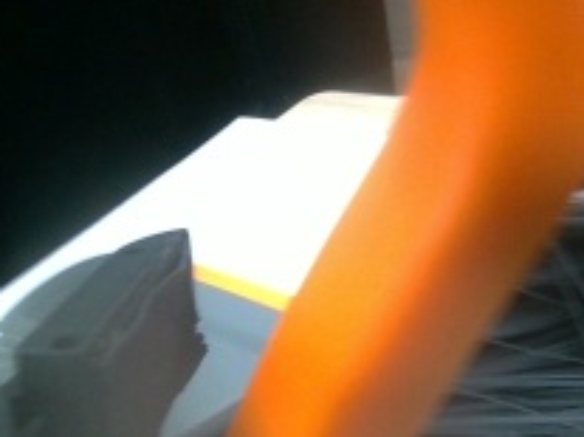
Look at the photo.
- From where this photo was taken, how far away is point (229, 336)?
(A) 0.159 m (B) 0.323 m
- (B)
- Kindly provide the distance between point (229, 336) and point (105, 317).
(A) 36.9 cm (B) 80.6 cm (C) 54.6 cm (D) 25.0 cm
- (D)
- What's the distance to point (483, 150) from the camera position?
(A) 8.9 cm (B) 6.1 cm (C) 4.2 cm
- (B)
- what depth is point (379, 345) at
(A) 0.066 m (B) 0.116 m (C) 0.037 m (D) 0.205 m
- (A)
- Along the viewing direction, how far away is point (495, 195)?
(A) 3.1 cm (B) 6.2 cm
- (B)
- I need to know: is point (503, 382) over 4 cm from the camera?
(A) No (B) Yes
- (B)
